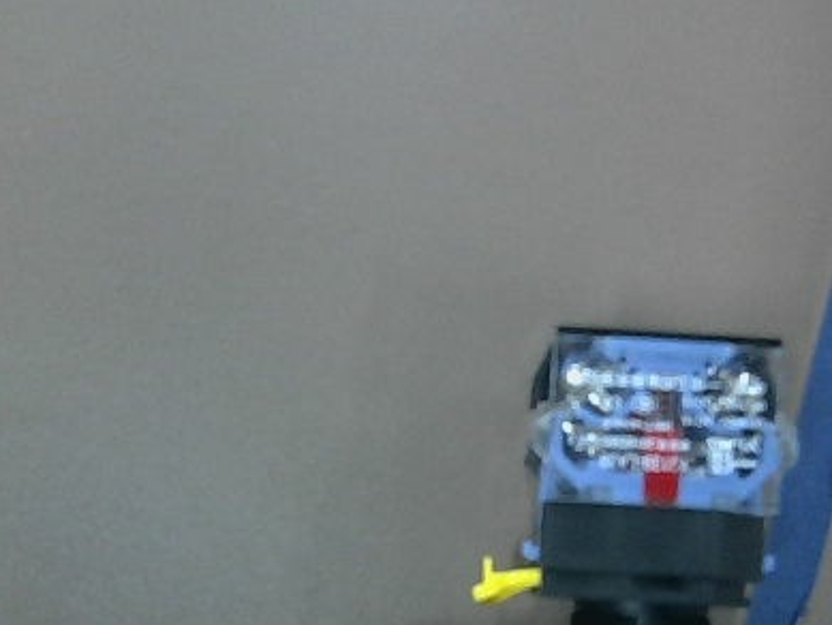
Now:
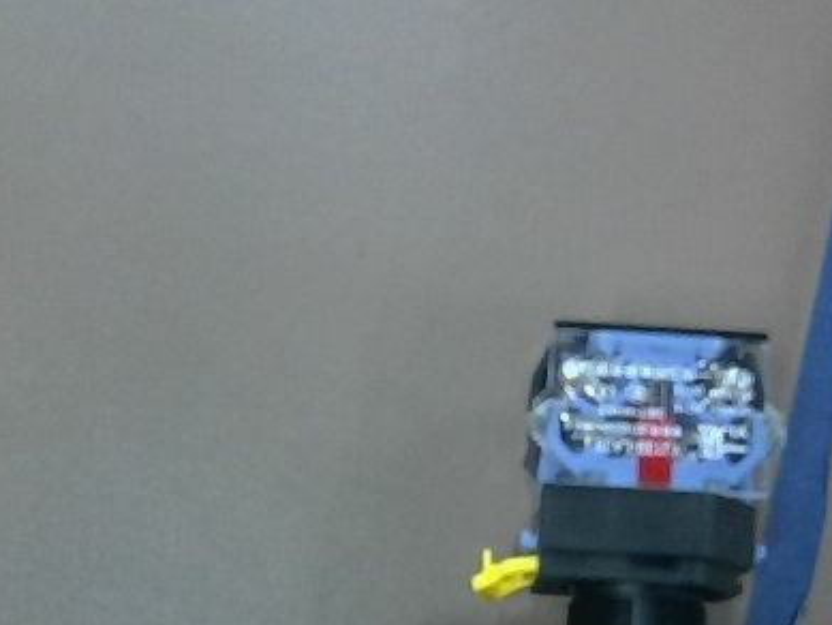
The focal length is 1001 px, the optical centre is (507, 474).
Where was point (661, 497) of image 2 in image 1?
[668, 516]
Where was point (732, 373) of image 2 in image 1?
[743, 380]
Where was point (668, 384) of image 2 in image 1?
[676, 394]
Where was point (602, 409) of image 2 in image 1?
[606, 421]
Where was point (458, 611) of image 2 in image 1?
[457, 607]
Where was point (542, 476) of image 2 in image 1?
[544, 489]
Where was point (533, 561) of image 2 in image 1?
[535, 576]
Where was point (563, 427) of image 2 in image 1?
[566, 438]
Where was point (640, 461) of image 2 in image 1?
[646, 477]
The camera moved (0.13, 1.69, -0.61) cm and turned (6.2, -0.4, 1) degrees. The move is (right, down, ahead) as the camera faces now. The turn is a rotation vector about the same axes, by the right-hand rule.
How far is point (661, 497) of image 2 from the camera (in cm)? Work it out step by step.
Same point in image 1: (668, 516)
Lens distortion: small
Corrected for the turn = (668, 516) rotated by (-6.2, 0.4, -1) degrees = (679, 623)
Disparity in y = 623 - 497 = 126 px
Pixels from centre = 623 - 474 = 149 px
Depth = (focal length * move down - pixels from centre * move ahead) / disparity = (1001 * 1.69 - 149 * (-0.61)) / 126 = (1691.69 - (-90.89)) / 126 = 1782.58 / 126 = 14.1 cm
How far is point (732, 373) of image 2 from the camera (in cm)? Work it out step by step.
Same point in image 1: (743, 380)
Lens distortion: small
Corrected for the turn = (743, 380) rotated by (-6.2, 0.4, -1) degrees = (749, 484)
Disparity in y = 484 - 373 = 111 px
Pixels from centre = 484 - 474 = 10 px
Depth = (focal length * move down - pixels from centre * move ahead) / disparity = (1001 * 1.69 - 10 * (-0.61)) / 111 = (1691.69 - (-6.1)) / 111 = 1697.79 / 111 = 15.3 cm
